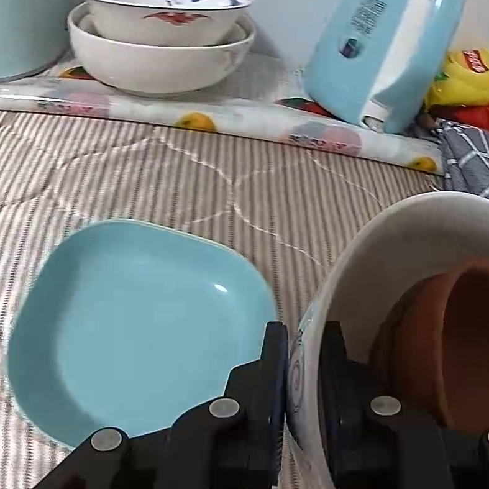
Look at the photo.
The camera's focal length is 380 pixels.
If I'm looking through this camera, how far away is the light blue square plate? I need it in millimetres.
About 211 mm.
